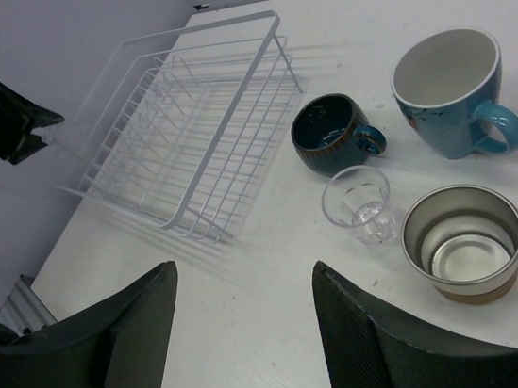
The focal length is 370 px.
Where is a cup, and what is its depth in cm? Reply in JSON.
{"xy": [447, 79], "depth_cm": 32.9}
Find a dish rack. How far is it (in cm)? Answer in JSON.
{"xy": [178, 123], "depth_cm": 67.6}
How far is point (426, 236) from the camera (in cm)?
30.3
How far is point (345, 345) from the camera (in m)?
0.100
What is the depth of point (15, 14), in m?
0.645
